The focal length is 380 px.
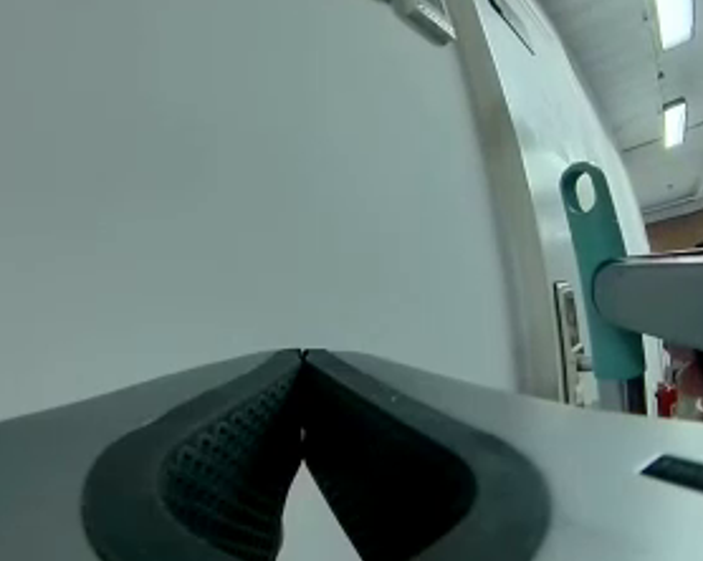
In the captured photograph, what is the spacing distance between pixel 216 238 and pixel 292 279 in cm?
4.8

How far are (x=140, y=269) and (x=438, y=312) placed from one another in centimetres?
22.7

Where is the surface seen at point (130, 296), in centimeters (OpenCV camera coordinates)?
(-8.6, 1.0, 13.8)

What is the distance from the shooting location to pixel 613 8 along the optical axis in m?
1.800

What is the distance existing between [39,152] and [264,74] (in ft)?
0.442

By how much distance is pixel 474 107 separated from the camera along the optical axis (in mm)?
440

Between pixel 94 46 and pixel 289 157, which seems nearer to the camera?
pixel 94 46

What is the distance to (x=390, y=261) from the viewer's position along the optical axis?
0.267 m

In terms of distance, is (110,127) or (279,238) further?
(279,238)

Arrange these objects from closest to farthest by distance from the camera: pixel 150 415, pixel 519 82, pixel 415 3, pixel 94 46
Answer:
pixel 150 415, pixel 94 46, pixel 415 3, pixel 519 82

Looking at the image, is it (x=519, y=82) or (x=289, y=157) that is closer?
(x=289, y=157)

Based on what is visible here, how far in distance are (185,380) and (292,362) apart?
0.029 meters

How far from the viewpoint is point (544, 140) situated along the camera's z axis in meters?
0.735

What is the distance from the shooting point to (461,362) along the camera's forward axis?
32.6cm

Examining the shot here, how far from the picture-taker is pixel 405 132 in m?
0.306

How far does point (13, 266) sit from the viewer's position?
0.106m

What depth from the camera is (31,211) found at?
110 millimetres

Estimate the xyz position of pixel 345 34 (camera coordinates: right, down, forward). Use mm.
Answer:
(-1, -195, 262)

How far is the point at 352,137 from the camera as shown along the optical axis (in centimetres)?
25.2

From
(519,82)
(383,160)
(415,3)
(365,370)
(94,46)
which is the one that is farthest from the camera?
(519,82)

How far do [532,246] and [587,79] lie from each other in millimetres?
3167

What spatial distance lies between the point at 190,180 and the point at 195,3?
0.109 meters

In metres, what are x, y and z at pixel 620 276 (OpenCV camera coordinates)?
(0.122, 0.004, 0.162)
